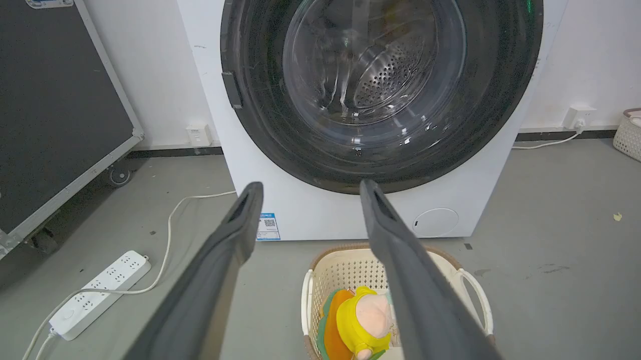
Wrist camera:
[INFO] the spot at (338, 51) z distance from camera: 17.4in.
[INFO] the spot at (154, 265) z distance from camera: 27.6in.
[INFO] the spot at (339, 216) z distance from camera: 24.6in.
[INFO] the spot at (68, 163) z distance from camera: 30.4in.
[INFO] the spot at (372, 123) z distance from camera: 20.4in.
